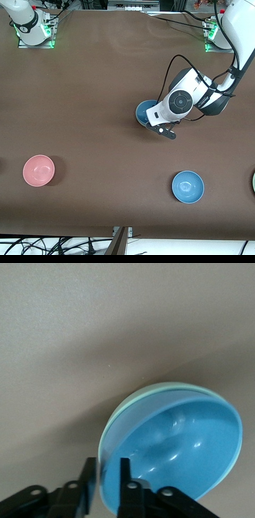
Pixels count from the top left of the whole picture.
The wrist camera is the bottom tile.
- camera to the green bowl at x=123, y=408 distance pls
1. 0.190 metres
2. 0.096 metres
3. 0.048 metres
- 1.
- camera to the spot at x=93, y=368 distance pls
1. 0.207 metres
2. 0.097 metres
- 1.
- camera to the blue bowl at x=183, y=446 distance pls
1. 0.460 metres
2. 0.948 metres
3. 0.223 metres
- 3.
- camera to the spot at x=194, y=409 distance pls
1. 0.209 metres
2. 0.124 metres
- 1.
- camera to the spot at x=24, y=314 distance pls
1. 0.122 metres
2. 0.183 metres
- 2.
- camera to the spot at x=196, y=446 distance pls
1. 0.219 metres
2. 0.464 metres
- 1.
